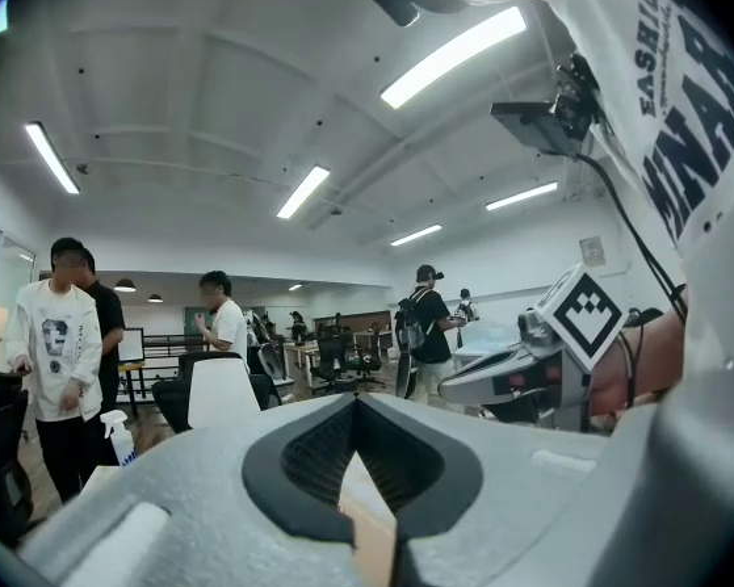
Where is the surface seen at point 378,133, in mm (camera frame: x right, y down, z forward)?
(178, -2179, 2283)

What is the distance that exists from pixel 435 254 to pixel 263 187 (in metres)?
4.30

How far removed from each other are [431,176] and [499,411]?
3811 mm

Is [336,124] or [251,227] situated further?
[251,227]

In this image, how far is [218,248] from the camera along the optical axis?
2964 millimetres

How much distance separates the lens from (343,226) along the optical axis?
465.9 cm

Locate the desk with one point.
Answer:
[372, 541]

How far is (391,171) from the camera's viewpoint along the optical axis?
279.7cm

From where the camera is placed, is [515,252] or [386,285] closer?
[515,252]

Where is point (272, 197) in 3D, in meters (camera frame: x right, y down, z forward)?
(-1.785, -1.845, 3.353)

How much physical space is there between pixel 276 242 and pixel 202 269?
152.7 cm

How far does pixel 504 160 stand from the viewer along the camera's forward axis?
2592mm

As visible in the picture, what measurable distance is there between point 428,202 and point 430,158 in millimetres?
1252

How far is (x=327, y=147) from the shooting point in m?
2.47

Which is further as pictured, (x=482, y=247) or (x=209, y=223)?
(x=482, y=247)

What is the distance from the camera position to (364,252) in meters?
5.53

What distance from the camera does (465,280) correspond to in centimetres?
464.5

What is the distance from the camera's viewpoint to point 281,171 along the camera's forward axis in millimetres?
2775
